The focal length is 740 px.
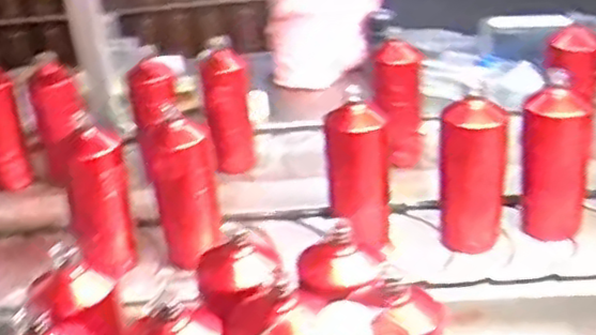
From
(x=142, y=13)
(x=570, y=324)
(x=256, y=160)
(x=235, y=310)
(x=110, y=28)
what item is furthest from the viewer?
(x=142, y=13)

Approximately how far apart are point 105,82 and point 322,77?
55.0cm

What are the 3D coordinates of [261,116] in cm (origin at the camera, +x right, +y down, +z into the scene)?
(-6.8, -9.5, 137.1)

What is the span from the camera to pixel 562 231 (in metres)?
1.087

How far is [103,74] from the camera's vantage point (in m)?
1.343

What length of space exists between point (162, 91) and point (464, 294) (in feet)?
1.814

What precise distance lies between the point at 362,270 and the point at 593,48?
0.685 meters

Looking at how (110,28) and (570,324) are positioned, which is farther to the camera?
(110,28)

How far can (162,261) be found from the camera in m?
1.020

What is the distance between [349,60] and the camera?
168.6cm

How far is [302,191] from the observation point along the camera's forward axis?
44.51 inches

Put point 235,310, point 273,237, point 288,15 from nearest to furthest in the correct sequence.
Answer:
point 235,310 → point 273,237 → point 288,15

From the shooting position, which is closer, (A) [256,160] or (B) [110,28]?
(A) [256,160]

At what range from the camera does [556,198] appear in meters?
1.047

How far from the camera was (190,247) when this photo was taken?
0.956 metres

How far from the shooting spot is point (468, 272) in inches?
41.51

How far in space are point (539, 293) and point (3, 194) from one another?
0.815 metres

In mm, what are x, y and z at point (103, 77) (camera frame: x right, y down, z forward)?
(-356, -164, 1344)

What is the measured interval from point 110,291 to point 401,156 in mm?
603

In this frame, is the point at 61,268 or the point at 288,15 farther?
the point at 288,15

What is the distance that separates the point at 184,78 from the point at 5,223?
45.3cm

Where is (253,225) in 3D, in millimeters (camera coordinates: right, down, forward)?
(-65, 83, 1066)

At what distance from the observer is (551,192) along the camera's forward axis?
41.05 inches
